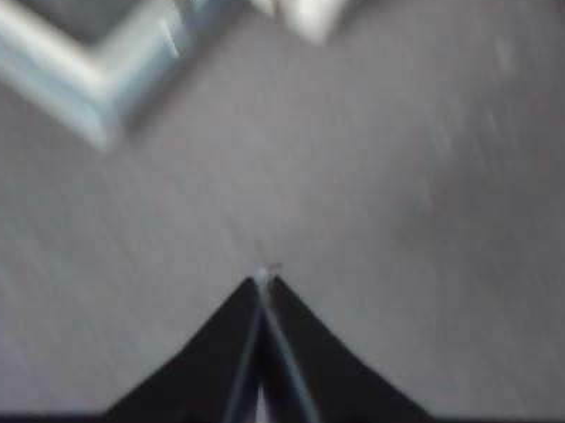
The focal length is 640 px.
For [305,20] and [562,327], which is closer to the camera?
[305,20]

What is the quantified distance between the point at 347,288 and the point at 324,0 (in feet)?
0.648

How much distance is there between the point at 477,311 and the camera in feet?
1.537

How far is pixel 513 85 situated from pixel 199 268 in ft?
0.933

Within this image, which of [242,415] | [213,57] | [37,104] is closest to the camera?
[242,415]

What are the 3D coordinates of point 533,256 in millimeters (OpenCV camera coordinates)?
(185, 33, 484)

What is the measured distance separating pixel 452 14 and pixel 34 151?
33.5cm

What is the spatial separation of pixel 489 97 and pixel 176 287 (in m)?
0.280

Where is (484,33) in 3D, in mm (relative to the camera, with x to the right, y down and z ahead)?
(162, -143, 511)

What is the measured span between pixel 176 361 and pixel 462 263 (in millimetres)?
406

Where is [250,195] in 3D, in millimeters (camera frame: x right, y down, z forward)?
(-23, -12, 453)

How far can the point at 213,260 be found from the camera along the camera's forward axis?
0.440 m

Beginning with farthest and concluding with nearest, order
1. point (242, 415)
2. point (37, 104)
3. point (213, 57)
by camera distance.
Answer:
1. point (213, 57)
2. point (37, 104)
3. point (242, 415)

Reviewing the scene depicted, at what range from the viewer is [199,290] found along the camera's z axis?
43.5 cm

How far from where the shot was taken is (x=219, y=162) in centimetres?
45.3

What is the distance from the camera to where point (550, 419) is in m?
0.465

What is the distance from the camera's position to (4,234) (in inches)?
16.44

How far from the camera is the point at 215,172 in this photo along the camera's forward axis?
0.452 metres

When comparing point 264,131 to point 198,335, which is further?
point 264,131

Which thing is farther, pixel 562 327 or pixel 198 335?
pixel 562 327

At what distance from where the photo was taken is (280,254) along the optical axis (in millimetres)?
450

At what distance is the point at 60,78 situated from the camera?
41.5 centimetres
